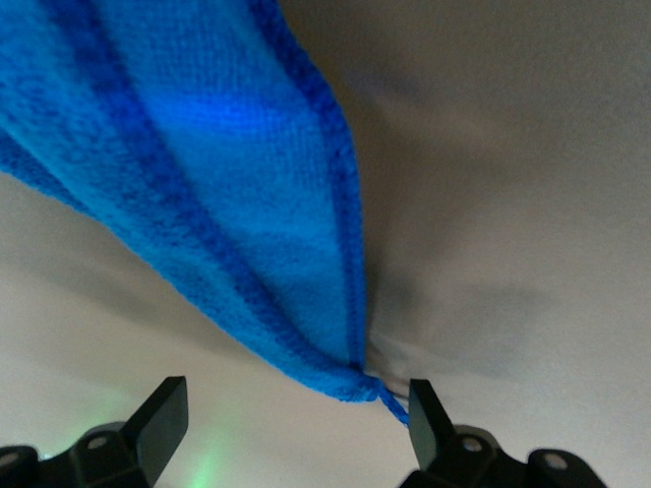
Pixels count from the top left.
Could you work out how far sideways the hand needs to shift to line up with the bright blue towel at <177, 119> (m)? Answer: Laterally, the bright blue towel at <177, 119> lies away from the gripper tips by 0.021 m left.
